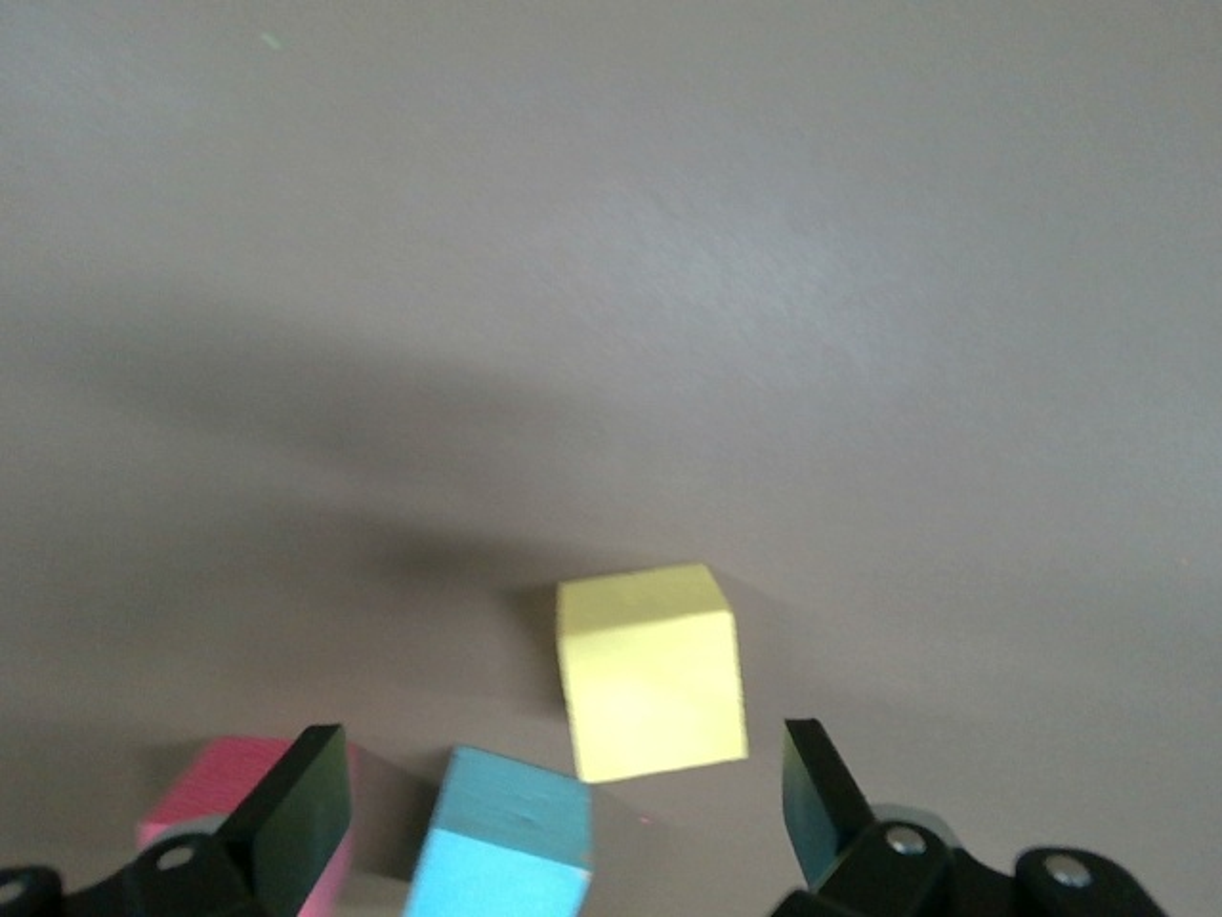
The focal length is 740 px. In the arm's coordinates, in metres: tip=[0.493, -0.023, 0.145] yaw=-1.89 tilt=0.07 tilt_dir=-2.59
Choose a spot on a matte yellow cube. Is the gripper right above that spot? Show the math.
Matte yellow cube: pixel (646, 640)
Spot straight below the gripper: (566, 546)
Gap right in the image: about 0.028 m
Gap up in the image: about -0.020 m
Image right, in the arm's axes = (cos(yaw), sin(yaw)) = (cos(-1.89), sin(-1.89)) = (-0.314, -0.949)
Image up, in the arm's axes = (-sin(yaw), cos(yaw)) = (0.949, -0.314)
Move = gap right * image right + gap up * image up = 0.028 * (-0.314, -0.949) + (-0.020) * (0.949, -0.314) = (-0.028, -0.020) m
Goal = tip + move = (0.493, -0.023) + (-0.028, -0.020) = (0.465, -0.043) m
Length of the move = sqrt((-0.028)^2 + (-0.020)^2) = 0.034 m
Lined up (within 0.02 m)? 0.034 >= 0.02, so no
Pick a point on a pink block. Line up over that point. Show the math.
Pink block: pixel (235, 763)
Spot straight below the gripper: (566, 546)
Gap right in the image: about -0.137 m
Gap up in the image: about -0.083 m
Image right, in the arm's axes = (cos(yaw), sin(yaw)) = (cos(-1.89), sin(-1.89)) = (-0.314, -0.949)
Image up, in the arm's axes = (-sin(yaw), cos(yaw)) = (0.949, -0.314)
Move = gap right * image right + gap up * image up = -0.137 * (-0.314, -0.949) + (-0.083) * (0.949, -0.314) = (-0.036, 0.156) m
Goal = tip + move = (0.493, -0.023) + (-0.036, 0.156) = (0.457, 0.133) m
Length of the move = sqrt((-0.036)^2 + 0.156^2) = 0.160 m
Lined up before the move (within 0.02 m)? 0.160 >= 0.02, so no
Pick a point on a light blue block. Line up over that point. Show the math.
Light blue block: pixel (506, 845)
Spot straight below the gripper: (566, 546)
Gap right in the image: about -0.025 m
Gap up in the image: about -0.103 m
Image right, in the arm's axes = (cos(yaw), sin(yaw)) = (cos(-1.89), sin(-1.89)) = (-0.314, -0.949)
Image up, in the arm's axes = (-sin(yaw), cos(yaw)) = (0.949, -0.314)
Move = gap right * image right + gap up * image up = -0.025 * (-0.314, -0.949) + (-0.103) * (0.949, -0.314) = (-0.090, 0.056) m
Goal = tip + move = (0.493, -0.023) + (-0.090, 0.056) = (0.403, 0.033) m
Length of the move = sqrt((-0.090)^2 + 0.056^2) = 0.106 m
Lined up before the move (within 0.02 m)? 0.106 >= 0.02, so no
